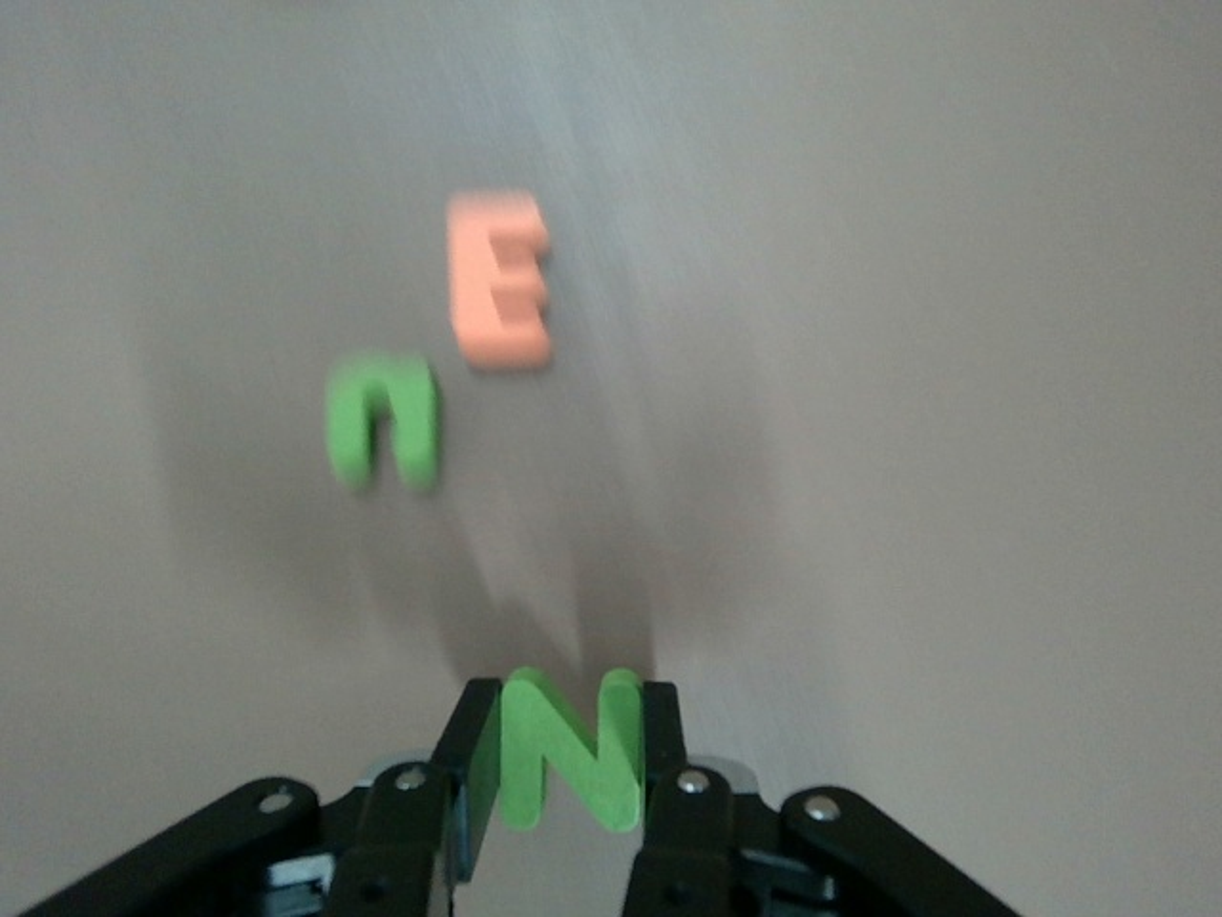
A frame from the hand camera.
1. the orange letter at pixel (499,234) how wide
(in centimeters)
2 centimeters
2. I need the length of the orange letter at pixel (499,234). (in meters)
0.04 meters
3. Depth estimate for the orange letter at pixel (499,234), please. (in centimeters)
16 centimeters
